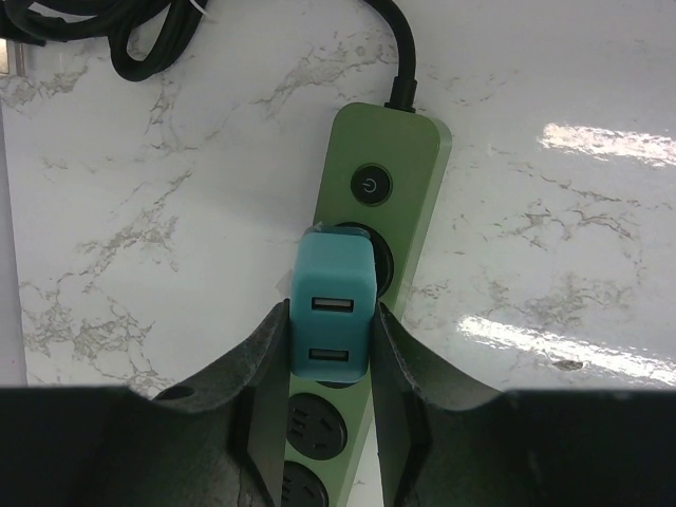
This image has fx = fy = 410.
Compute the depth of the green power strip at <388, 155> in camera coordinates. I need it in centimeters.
15.6 centimeters
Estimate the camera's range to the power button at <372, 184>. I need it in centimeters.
16.0 centimeters
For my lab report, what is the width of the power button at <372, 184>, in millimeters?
16 millimeters
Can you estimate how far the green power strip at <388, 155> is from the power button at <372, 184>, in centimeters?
1.2 centimeters
